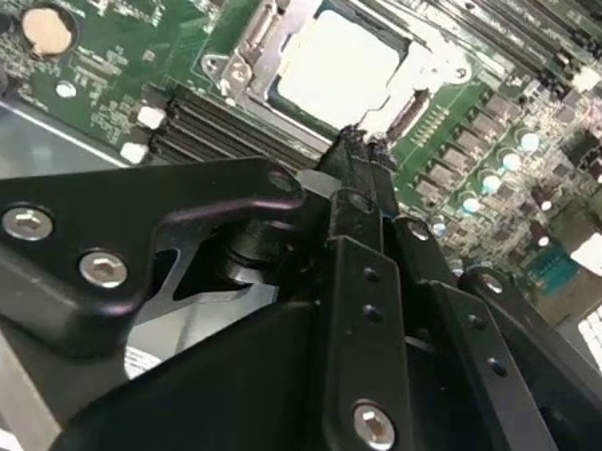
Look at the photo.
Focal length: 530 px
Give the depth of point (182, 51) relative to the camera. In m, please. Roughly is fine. About 0.23m
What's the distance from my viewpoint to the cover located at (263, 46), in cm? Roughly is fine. About 22cm
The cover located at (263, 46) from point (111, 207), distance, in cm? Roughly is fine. About 16cm
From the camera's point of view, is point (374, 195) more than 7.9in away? No
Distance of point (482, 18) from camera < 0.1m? No
